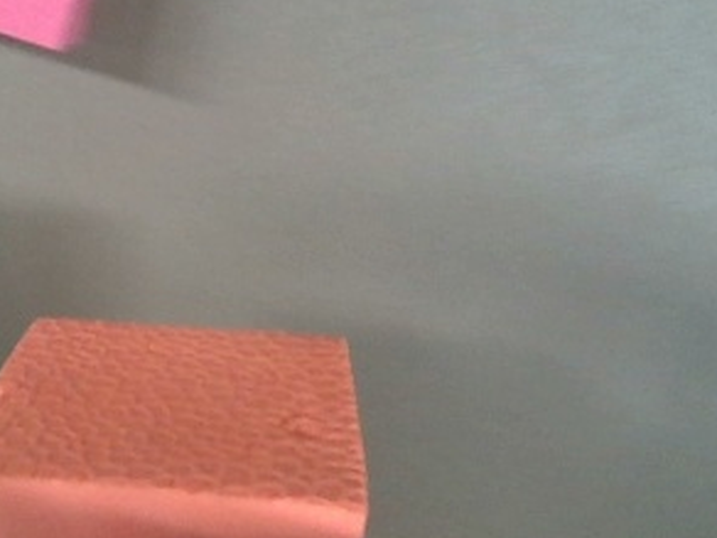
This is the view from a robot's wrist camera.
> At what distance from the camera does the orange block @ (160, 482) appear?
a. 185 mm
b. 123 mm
b
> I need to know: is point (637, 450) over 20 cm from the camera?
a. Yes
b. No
a
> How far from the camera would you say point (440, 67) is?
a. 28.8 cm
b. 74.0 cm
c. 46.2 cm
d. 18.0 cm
a
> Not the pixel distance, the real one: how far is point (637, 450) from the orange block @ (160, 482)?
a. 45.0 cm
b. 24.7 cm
b
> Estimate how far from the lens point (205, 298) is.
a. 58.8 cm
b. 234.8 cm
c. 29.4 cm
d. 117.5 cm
c
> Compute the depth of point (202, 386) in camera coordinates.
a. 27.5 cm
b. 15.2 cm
b
